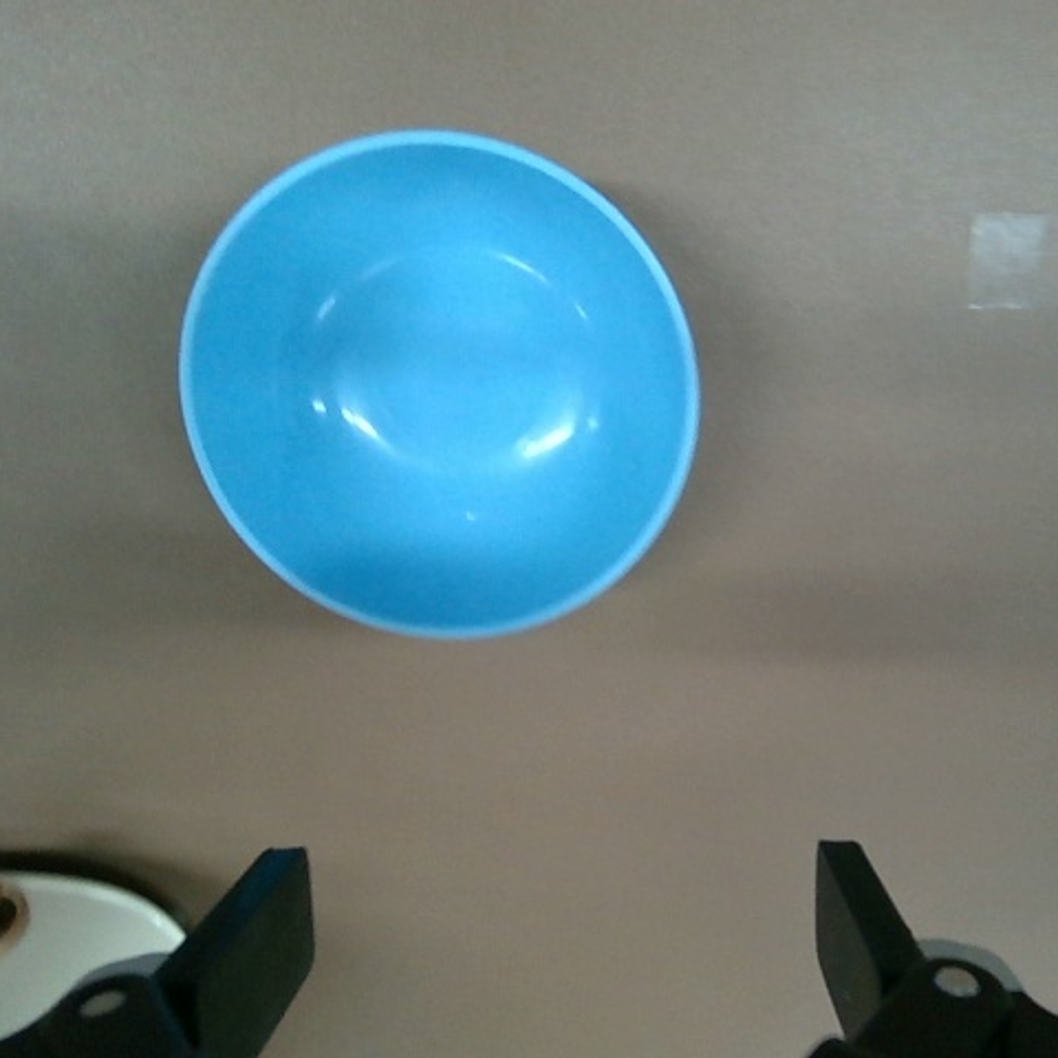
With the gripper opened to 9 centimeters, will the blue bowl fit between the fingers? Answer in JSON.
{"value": false}
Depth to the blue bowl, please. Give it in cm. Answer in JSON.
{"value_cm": 26.6}
